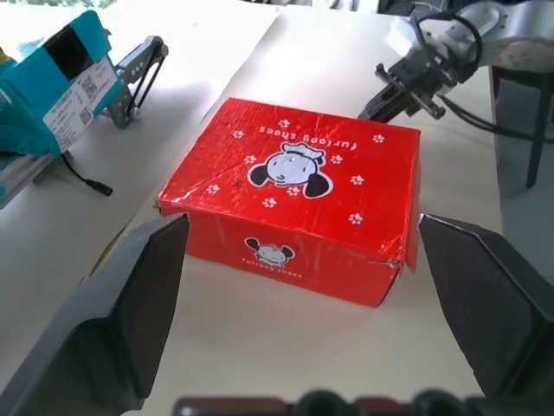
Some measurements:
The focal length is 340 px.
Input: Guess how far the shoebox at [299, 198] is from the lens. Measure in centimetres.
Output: It's about 28.3 centimetres away.
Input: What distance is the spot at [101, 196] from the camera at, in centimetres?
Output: Roughly 39.1 centimetres from the viewpoint.
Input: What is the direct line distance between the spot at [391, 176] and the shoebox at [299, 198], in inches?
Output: I get 3.3 inches.
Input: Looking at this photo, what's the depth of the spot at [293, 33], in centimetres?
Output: Somewhere near 60.6 centimetres.
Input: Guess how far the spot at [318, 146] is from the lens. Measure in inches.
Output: Around 12.6 inches.
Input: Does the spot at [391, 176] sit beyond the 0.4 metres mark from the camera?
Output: No.
